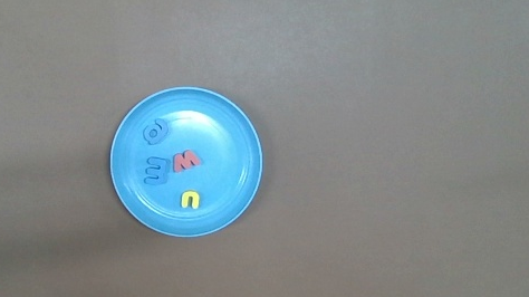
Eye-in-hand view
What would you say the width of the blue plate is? 19.6 centimeters
